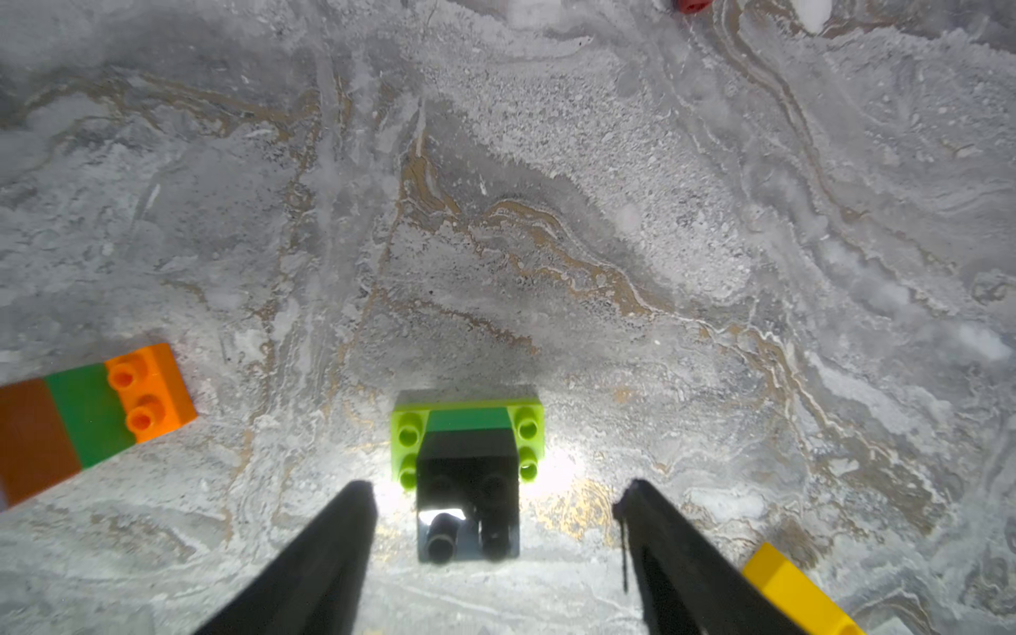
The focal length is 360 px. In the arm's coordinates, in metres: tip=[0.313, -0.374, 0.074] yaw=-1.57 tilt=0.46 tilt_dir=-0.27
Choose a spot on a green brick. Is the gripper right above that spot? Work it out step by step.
Green brick: at (468, 421)
Going straight down, the gripper lands at: (493, 467)
Error right in the picture ~ -0.007 m
Error up in the picture ~ 0.005 m
Picture right, in the arm's axes = (cos(yaw), sin(yaw)) = (cos(-1.57), sin(-1.57)) = (0.001, -1.000)
Picture up, in the arm's axes = (-sin(yaw), cos(yaw)) = (1.000, 0.001)
Move = error right * picture right + error up * picture up = -0.007 * (0.001, -1.000) + 0.005 * (1.000, 0.001) = (0.005, 0.007) m
New position = tip + move = (0.313, -0.374) + (0.005, 0.007) = (0.318, -0.367) m
Distance to move = sqrt(0.005**2 + 0.007**2) = 0.009 m
Lined up (within 0.02 m)? 0.009 < 0.02, so yes
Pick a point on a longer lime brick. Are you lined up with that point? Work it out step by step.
Longer lime brick: at (407, 440)
Going straight down, the gripper lands at: (493, 467)
Error right in the picture ~ -0.030 m
Error up in the picture ~ -0.003 m
Picture right, in the arm's axes = (cos(yaw), sin(yaw)) = (cos(-1.57), sin(-1.57)) = (0.001, -1.000)
Picture up, in the arm's axes = (-sin(yaw), cos(yaw)) = (1.000, 0.001)
Move = error right * picture right + error up * picture up = -0.030 * (0.001, -1.000) + (-0.003) * (1.000, 0.001) = (-0.003, 0.030) m
New position = tip + move = (0.313, -0.374) + (-0.003, 0.030) = (0.310, -0.344) m
Distance to move = sqrt((-0.003)**2 + 0.030**2) = 0.030 m
Lined up (within 0.02 m)? 0.030 >= 0.02, so no
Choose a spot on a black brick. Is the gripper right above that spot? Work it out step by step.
Black brick: at (468, 478)
Going straight down, the gripper lands at: (493, 467)
Error right in the picture ~ -0.008 m
Error up in the picture ~ -0.003 m
Picture right, in the arm's axes = (cos(yaw), sin(yaw)) = (cos(-1.57), sin(-1.57)) = (0.001, -1.000)
Picture up, in the arm's axes = (-sin(yaw), cos(yaw)) = (1.000, 0.001)
Move = error right * picture right + error up * picture up = -0.008 * (0.001, -1.000) + (-0.003) * (1.000, 0.001) = (-0.003, 0.008) m
New position = tip + move = (0.313, -0.374) + (-0.003, 0.008) = (0.310, -0.366) m
Distance to move = sqrt((-0.003)**2 + 0.008**2) = 0.009 m
Lined up (within 0.02 m)? 0.009 < 0.02, so yes
